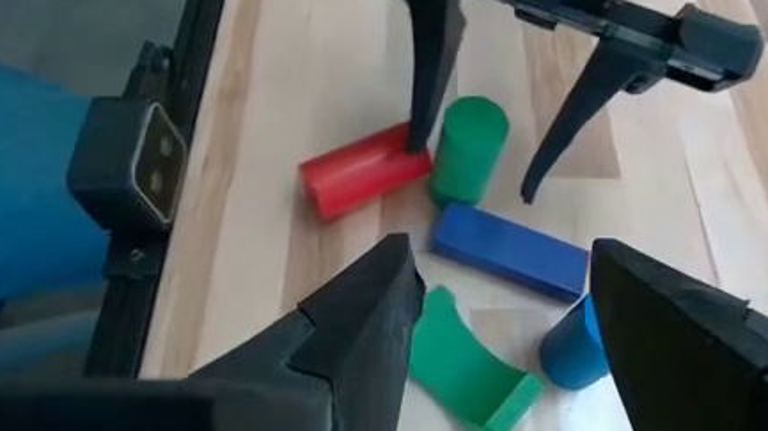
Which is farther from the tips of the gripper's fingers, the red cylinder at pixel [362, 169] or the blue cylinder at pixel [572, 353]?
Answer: red cylinder
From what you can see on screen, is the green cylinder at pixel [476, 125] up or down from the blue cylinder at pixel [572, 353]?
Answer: up
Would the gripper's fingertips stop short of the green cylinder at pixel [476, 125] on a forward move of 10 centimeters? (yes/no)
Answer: yes
